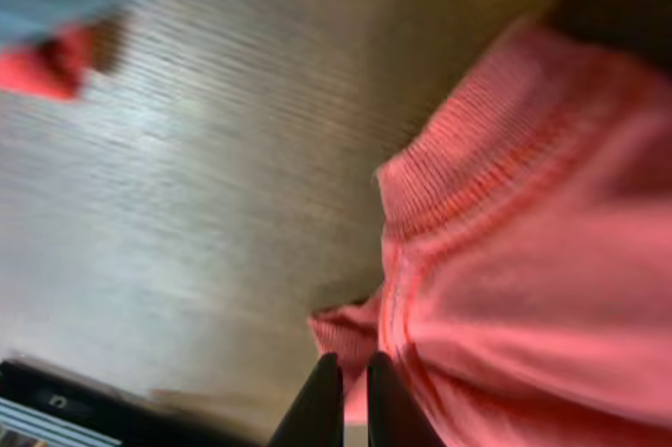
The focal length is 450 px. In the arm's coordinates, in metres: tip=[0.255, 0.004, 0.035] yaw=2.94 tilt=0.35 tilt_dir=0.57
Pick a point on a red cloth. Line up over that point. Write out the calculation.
Red cloth: pixel (42, 70)
Where the gripper would land: (400, 227)
Error right in the image ≈ -0.088 m
Error up in the image ≈ 0.044 m
Image right, in the arm's axes = (cos(yaw), sin(yaw)) = (cos(2.94), sin(2.94)) = (-0.980, 0.200)
Image up, in the arm's axes = (-sin(yaw), cos(yaw)) = (-0.200, -0.980)
Move = error right × image right + error up × image up = -0.088 × (-0.980, 0.200) + 0.044 × (-0.200, -0.980) = (0.077, -0.061) m
Goal = tip + move = (0.255, 0.004) + (0.077, -0.061) = (0.332, -0.057) m
Length of the move = √(0.077² + (-0.061)²) = 0.098 m
Lined up before the move (within 0.02 m)? 0.098 ≥ 0.02, so no
